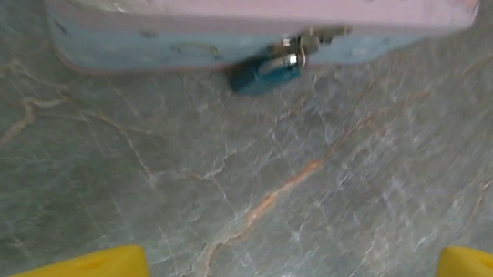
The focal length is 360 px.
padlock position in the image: (264, 73)
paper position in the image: not in this picture
